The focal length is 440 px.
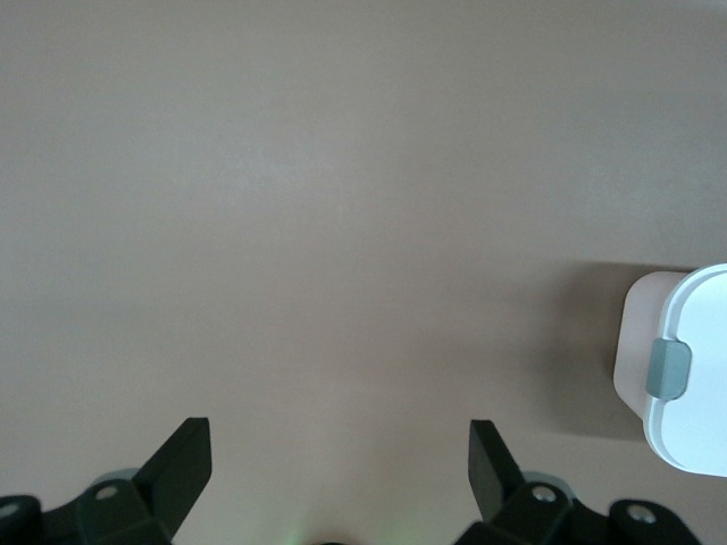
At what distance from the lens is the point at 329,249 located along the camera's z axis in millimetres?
635

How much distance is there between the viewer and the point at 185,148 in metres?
0.628

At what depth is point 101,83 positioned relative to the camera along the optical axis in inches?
24.55

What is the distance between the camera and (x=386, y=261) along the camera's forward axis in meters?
0.632

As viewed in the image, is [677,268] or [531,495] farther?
[677,268]

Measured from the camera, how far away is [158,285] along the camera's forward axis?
0.658 m

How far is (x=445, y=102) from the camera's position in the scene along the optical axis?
599 millimetres

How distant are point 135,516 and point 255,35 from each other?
645mm

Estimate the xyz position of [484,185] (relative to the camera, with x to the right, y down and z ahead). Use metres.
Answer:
(0.163, -0.127, 0.610)

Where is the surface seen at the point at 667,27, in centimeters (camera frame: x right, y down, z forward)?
(39.1, -32.5, 56.9)

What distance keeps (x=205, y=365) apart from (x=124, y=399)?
0.146 meters

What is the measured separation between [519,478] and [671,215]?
0.630m

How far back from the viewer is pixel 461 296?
2.074 feet

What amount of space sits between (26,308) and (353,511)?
0.599 m

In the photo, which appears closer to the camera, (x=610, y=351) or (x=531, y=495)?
(x=531, y=495)

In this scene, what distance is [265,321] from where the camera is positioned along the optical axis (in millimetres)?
655
